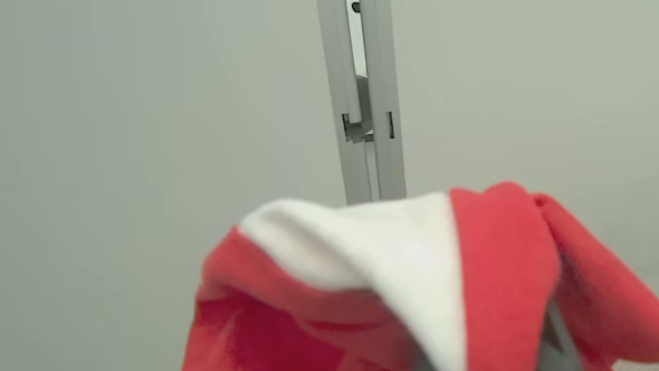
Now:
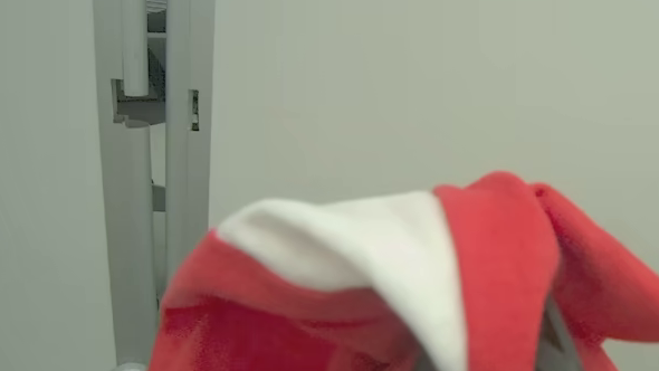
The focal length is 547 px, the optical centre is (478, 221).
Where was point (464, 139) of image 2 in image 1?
[566, 110]
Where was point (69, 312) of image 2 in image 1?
hidden
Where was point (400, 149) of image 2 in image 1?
[521, 126]
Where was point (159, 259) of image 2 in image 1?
hidden
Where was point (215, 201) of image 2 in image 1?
[404, 183]
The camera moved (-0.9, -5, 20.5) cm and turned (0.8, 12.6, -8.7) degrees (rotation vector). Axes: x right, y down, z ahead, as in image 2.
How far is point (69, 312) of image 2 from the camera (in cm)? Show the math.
Match in image 1: hidden, so can't triangulate
Estimated depth ≈ 48.0 cm
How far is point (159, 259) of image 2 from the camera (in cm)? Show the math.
Match in image 1: hidden, so can't triangulate
Estimated depth ≈ 50.2 cm
